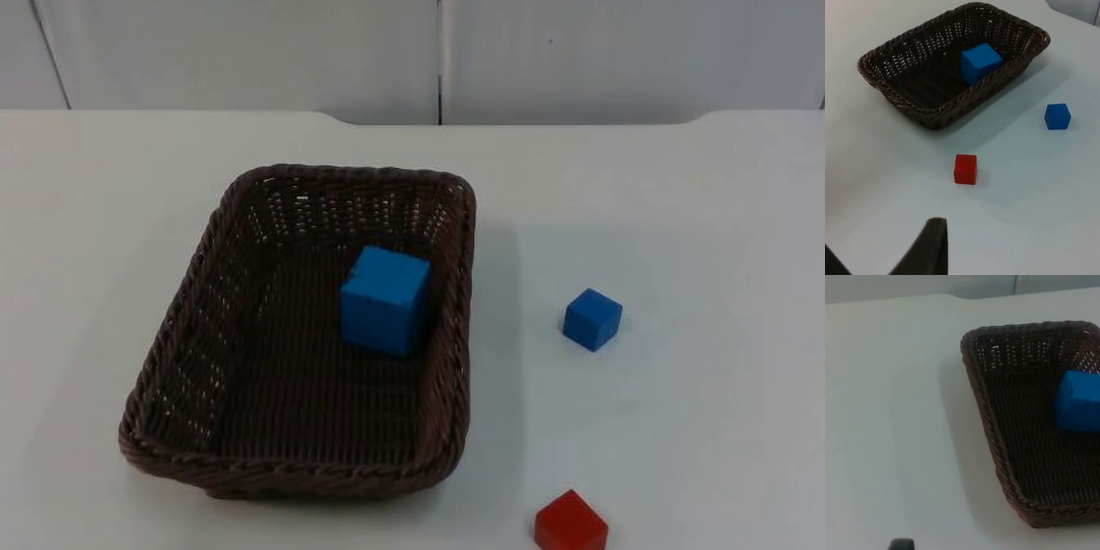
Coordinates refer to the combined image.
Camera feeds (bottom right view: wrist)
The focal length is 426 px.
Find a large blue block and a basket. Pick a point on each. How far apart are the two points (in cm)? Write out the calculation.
Large blue block: at (1082, 401), depth ≈ 48.4 cm
Basket: at (986, 415), depth ≈ 45.8 cm
Offset in the image plane ≈ 11.3 cm
Depth offset = 48.4 - 45.8 = 2.6 cm
Total distance = √(offset in the image plane² + depth offset²) = √(11.3² + 2.6²) = 11.6 cm
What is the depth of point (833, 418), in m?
0.55
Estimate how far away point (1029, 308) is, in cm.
72.6
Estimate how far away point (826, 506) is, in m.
0.46
